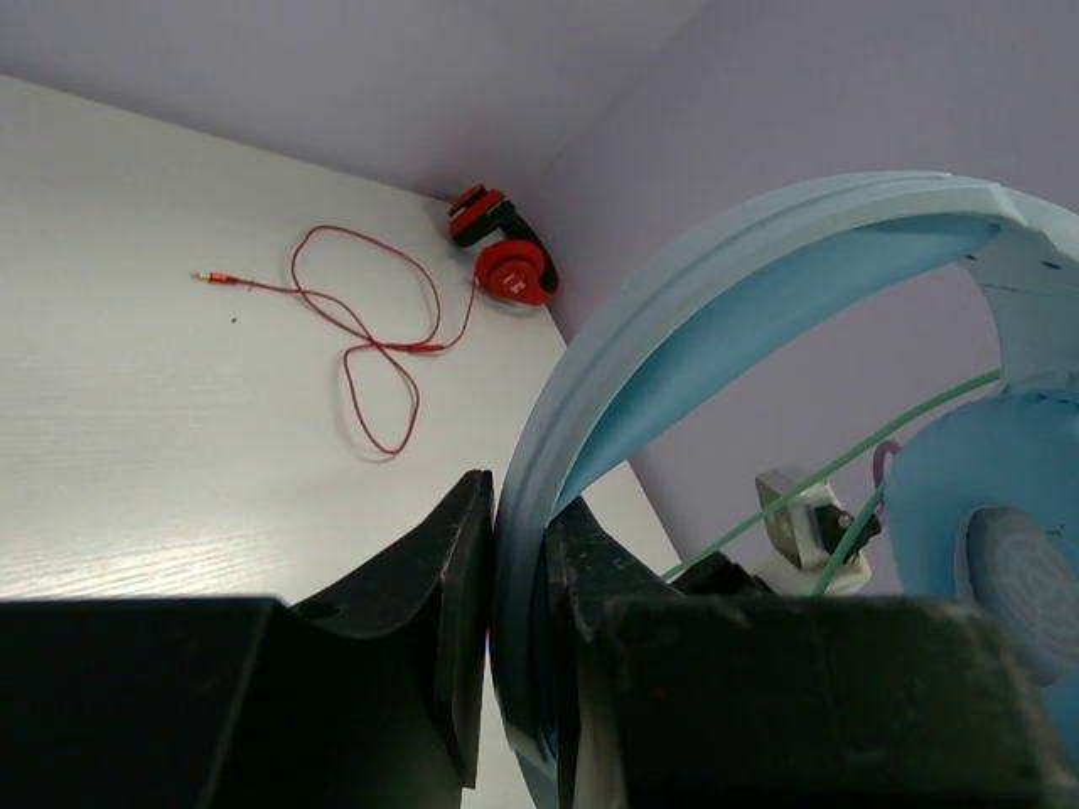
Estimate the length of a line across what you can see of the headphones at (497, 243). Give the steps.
True size ~ 16.5 cm
Endpoints: (466, 193), (537, 305)
Size in the image = sqrt((537 - 466)**2 + (305 - 193)**2) = 133 px
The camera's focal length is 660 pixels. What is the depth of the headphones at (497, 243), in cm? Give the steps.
Depth = focal length * true size / size in the image = 660 * 16.5 / 133 = 81.9 cm
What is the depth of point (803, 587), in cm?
31.8
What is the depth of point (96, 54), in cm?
53.7
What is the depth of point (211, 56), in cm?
58.0
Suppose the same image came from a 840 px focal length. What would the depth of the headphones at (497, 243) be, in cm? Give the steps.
Depth = focal length * true size / size in the image = 840 * 16.5 / 133 = 104.2 cm
